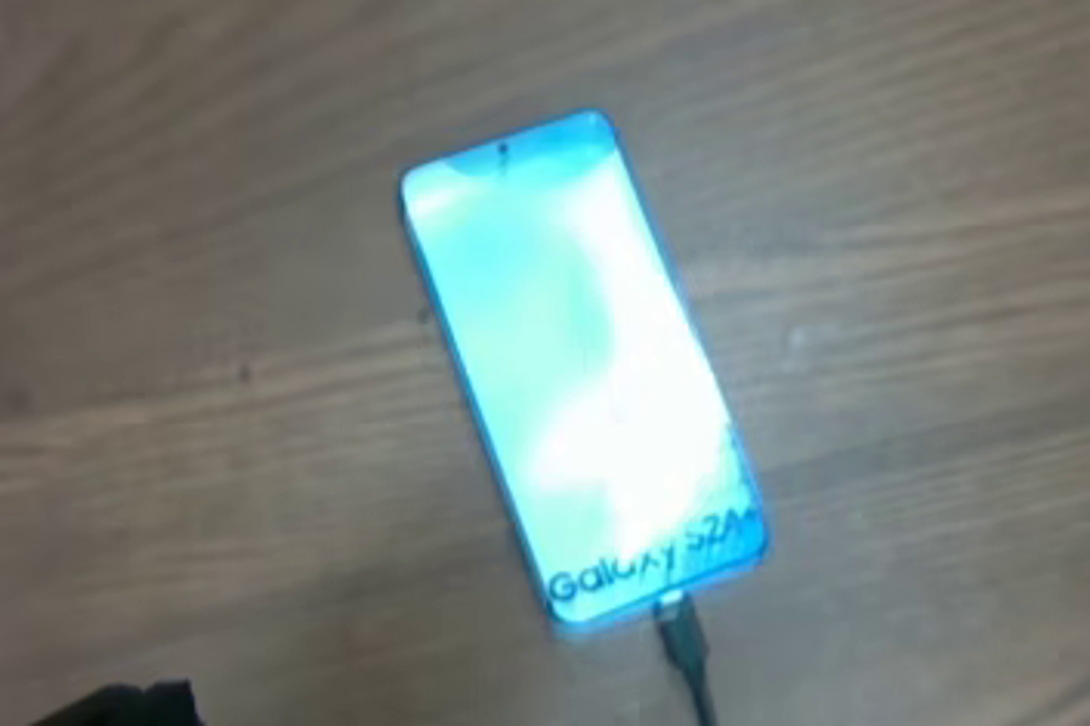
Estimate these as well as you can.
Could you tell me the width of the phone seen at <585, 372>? About 7.4 cm.
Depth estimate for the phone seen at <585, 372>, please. About 32.1 cm.
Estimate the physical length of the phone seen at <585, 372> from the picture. About 15.5 cm.
